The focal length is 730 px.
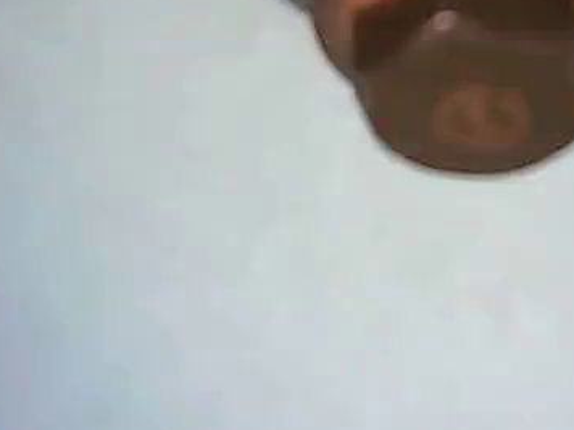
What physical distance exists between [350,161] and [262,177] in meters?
0.030

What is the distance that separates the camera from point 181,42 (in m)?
0.237

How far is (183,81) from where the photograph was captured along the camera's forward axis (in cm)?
24.1

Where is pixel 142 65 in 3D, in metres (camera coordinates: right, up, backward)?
(-0.048, 0.050, -0.241)

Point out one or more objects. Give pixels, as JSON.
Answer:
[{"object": "brown bolt", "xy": [474, 34]}]

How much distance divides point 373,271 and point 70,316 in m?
0.112

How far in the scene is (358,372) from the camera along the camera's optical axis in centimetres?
26.6

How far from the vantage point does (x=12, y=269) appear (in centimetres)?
26.8

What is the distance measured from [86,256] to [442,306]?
0.127m

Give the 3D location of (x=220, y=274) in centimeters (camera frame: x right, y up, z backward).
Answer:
(-2.4, -2.1, -26.0)

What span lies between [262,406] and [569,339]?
0.364ft

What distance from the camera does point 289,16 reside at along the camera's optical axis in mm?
231

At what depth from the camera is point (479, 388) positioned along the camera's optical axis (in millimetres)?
263

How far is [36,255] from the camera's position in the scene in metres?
0.265

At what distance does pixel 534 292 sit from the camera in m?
0.250
